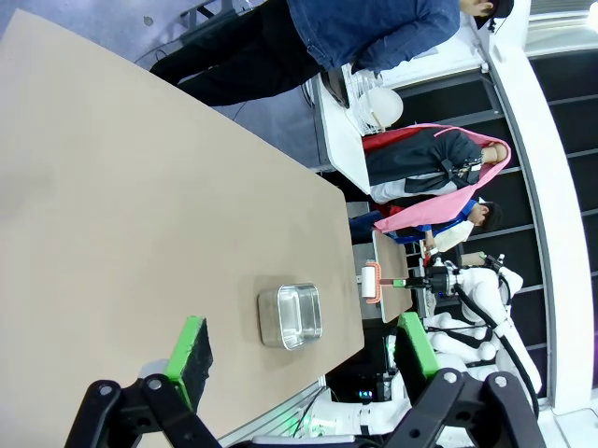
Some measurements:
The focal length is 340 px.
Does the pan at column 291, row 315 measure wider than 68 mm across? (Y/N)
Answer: Y
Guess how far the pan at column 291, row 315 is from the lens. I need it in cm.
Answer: About 67.2 cm.
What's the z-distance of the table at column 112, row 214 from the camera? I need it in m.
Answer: Estimated at 0.389 m.
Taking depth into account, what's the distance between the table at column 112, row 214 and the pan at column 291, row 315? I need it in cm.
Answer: Approximately 40.9 cm.
